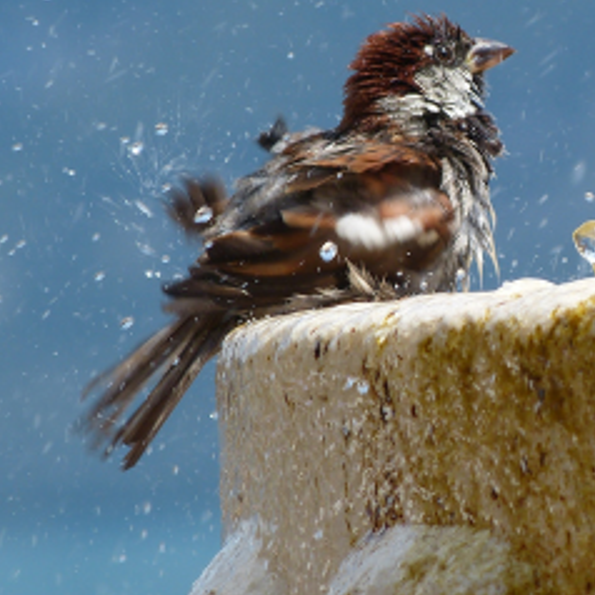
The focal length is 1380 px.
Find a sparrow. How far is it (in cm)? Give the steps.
Position in the image: (328, 216)
Opposite edges: (88, 431), (513, 51)
Size in pixels = √((513 − 88)² + (431 − 51)²) = 570 px
True size ≈ 13.0 cm
Depth = focal length × true size / size in pixels = 1380 × 13.0 / 570 = 31.5 cm
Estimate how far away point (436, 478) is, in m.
0.183
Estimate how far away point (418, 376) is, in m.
0.183
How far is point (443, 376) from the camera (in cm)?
18.0
